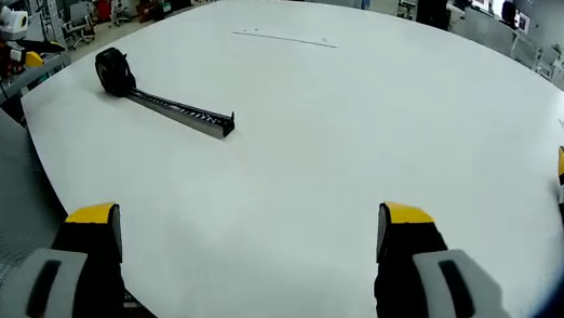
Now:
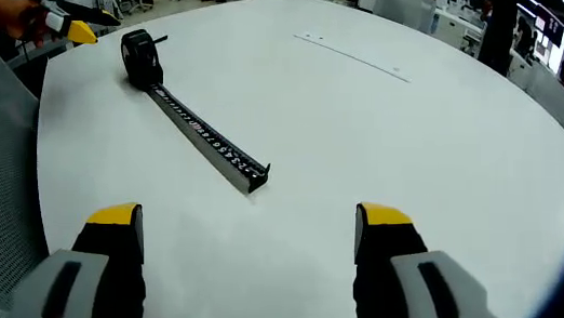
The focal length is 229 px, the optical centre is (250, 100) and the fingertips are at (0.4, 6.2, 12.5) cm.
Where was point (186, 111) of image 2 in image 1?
[165, 103]
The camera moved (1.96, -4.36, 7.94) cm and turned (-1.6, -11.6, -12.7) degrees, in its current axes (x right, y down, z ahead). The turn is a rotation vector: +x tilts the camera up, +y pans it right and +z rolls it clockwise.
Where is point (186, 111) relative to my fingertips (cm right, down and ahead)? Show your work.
Match in image 1: (165, 103)
Lens distortion: too large to triangulate
Depth by eye ≈ 28.0 cm
Right of the camera ≈ -8.1 cm
Down from the camera ≈ 1.5 cm
From the fingertips = (right, down, depth) - fingertips = (-8.1, 1.5, 28.0) - (0.4, 6.2, 12.5) = (-8.5, -4.7, 15.5) cm
Between the fingers? no
